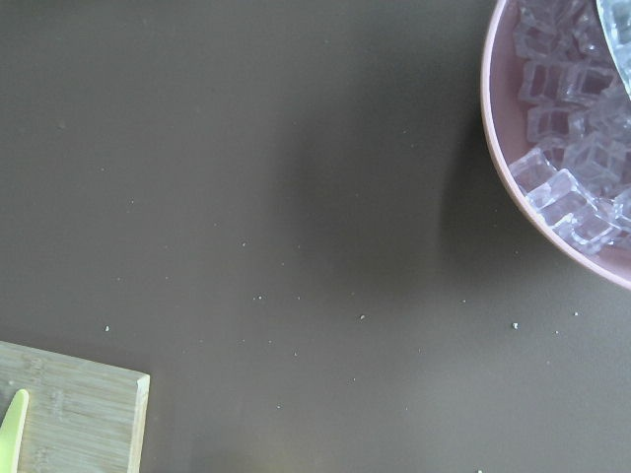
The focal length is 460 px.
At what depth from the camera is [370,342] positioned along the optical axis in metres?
0.312

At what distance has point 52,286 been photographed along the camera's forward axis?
1.162ft

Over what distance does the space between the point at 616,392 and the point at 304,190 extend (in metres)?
0.239

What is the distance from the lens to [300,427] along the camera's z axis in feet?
1.051

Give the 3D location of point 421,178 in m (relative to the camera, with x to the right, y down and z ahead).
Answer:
(0.070, -0.038, 0.305)

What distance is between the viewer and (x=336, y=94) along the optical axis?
0.315 m

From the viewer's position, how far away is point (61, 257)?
0.353 metres

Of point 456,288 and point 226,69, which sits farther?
point 226,69

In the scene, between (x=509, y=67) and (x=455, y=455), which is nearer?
(x=509, y=67)

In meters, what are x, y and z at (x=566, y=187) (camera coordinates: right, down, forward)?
(0.125, -0.024, 0.228)

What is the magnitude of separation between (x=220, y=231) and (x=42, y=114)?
0.566ft

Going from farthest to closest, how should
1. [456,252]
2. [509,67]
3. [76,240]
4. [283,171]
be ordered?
[76,240]
[283,171]
[456,252]
[509,67]

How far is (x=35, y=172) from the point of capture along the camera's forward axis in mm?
357

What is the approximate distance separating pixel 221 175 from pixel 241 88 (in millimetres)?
64

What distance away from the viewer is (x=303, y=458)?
32.0cm

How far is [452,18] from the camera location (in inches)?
11.87

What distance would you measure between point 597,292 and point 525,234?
0.185 ft

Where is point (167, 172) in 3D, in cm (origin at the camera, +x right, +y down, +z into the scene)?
(-11.1, -4.6, 33.7)

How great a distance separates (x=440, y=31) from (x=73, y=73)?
0.899ft

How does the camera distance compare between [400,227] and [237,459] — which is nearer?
[400,227]

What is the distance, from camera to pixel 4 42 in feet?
1.186

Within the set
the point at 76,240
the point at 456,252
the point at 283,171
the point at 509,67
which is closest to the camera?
the point at 509,67

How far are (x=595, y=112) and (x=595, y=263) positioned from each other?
0.298ft
